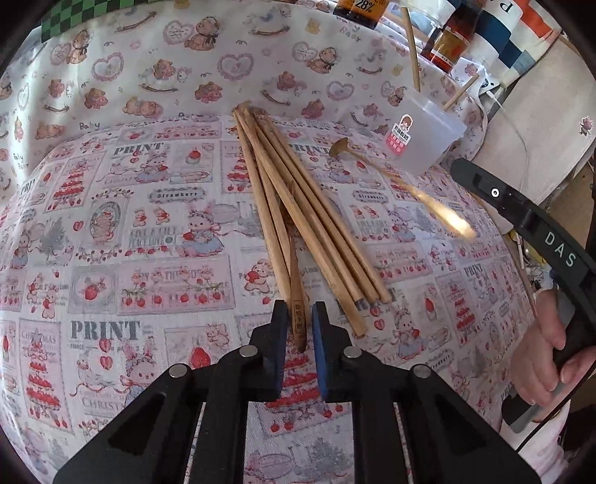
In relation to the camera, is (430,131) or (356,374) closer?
(356,374)

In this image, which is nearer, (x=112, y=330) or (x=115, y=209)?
(x=112, y=330)

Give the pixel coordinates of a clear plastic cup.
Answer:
(427, 142)

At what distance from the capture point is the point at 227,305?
0.123m

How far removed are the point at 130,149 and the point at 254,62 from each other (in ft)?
0.490

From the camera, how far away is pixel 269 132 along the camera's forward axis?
21.6cm

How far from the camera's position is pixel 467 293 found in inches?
7.42

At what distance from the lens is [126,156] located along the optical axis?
0.507 ft

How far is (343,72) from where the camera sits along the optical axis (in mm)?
204

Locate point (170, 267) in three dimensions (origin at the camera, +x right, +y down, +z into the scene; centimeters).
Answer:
(-7.6, 1.1, 12.3)

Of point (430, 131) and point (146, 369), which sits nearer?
point (146, 369)

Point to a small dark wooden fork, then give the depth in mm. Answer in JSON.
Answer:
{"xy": [297, 297], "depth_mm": 132}

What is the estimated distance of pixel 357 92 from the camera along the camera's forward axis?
0.770ft

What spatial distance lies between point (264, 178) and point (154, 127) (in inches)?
5.65

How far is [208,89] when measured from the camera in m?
0.181

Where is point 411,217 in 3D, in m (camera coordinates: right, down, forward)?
(0.121, -0.032, 0.217)

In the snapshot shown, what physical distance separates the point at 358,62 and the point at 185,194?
239 millimetres

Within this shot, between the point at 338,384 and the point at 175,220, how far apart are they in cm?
13.7

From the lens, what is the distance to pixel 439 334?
0.503ft
